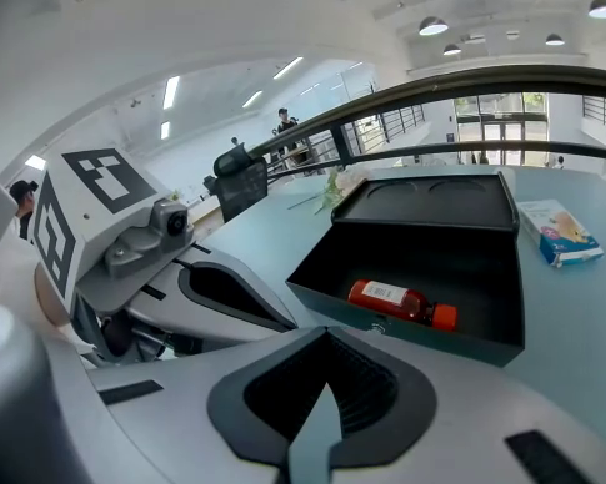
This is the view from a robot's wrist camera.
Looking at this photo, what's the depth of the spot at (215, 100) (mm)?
around 4249mm

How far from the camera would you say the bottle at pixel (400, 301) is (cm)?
around 15.3cm

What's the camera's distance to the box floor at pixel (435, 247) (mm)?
around 196mm

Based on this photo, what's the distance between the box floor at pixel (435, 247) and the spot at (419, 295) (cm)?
around 8.2cm

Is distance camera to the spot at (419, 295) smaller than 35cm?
yep

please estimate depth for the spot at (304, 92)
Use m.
around 4.488m

